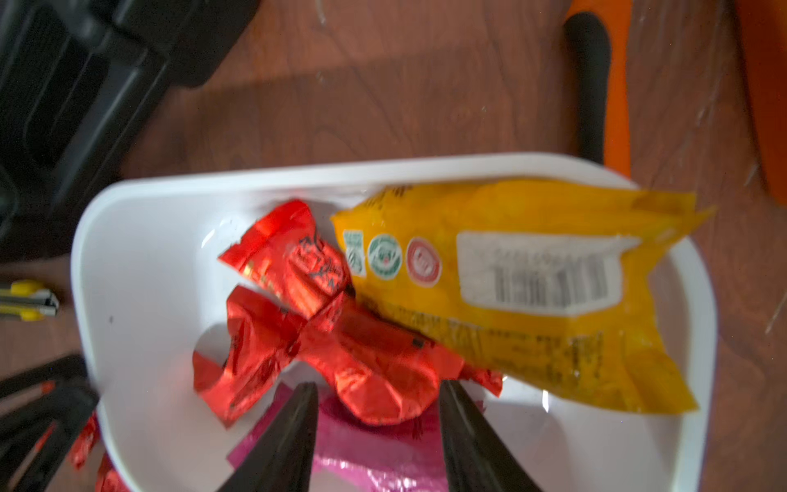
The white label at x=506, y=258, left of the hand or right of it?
Pretty sure it's right.
